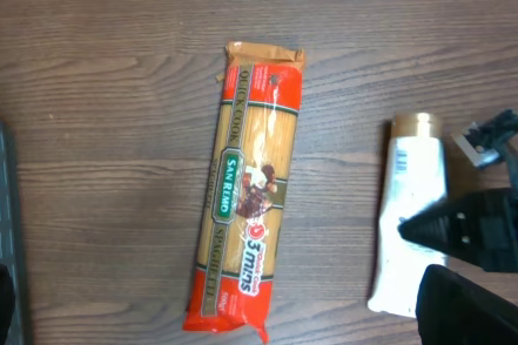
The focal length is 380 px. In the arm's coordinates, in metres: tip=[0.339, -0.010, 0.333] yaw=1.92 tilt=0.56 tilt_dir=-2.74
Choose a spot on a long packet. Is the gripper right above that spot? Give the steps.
Long packet: pixel (243, 212)
Spot straight below the gripper: (217, 212)
Offset right in the picture ≈ 0.028 m
Offset up in the picture ≈ 0.001 m
Picture right, in the arm's axes = (cos(yaw), sin(yaw)) = (cos(1.92), sin(1.92)) = (-0.342, 0.940)
Picture up, in the arm's axes = (-sin(yaw), cos(yaw)) = (-0.940, -0.342)
Move = offset right · picture right + offset up · picture up = 0.028 · (-0.342, 0.940) + 0.001 · (-0.940, -0.342) = (-0.011, 0.026) m
New position = tip + move = (0.339, -0.010) + (-0.011, 0.026) = (0.328, 0.016) m
Length of the move = √((-0.011)² + 0.026²) = 0.028 m
Lined up (within 0.02 m)? 0.028 ≥ 0.02, so no
